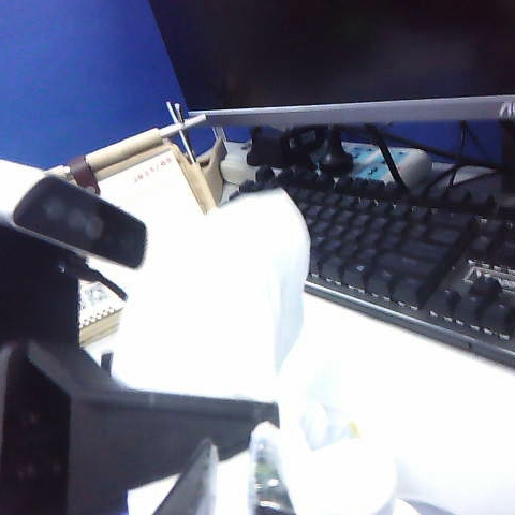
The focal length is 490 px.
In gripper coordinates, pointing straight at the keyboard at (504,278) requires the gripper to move down.
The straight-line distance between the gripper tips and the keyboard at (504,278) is 29.2 centimeters.
